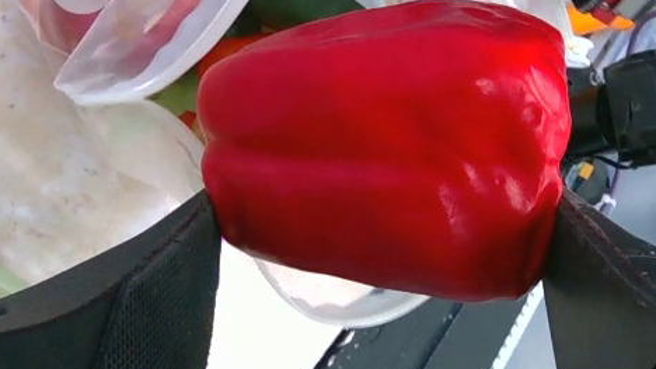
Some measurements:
<question>What's the minimum gripper opening that fits around the red pepper at (387, 114)? I need it in cm. Answer in JSON.</question>
<answer>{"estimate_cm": 7.5}</answer>
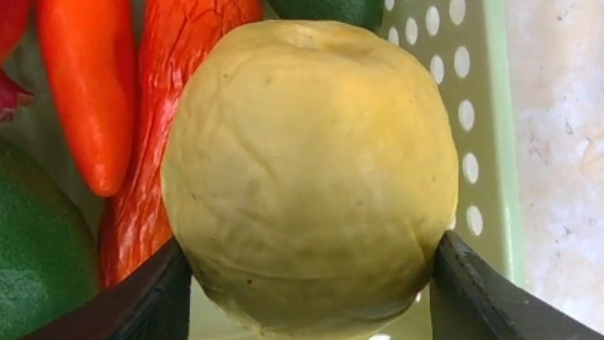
<question>What's the minimum gripper opening that fits around the yellow fruit? I need it in cm. Answer in JSON.</question>
<answer>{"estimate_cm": 6.2}</answer>
